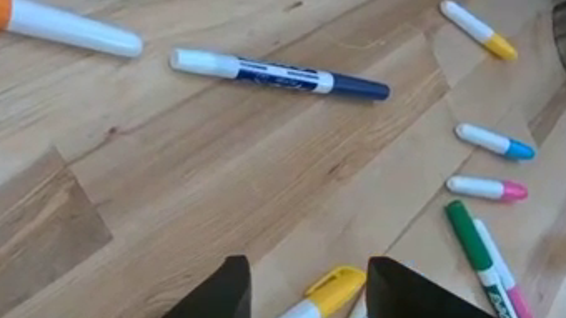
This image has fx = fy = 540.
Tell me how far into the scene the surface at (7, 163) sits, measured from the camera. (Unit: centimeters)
18.2

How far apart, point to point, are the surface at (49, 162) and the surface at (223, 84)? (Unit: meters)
0.091

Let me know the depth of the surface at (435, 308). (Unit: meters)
0.081

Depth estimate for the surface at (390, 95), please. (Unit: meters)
0.333

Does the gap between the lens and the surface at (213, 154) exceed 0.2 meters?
Yes.

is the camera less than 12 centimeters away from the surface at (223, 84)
No.

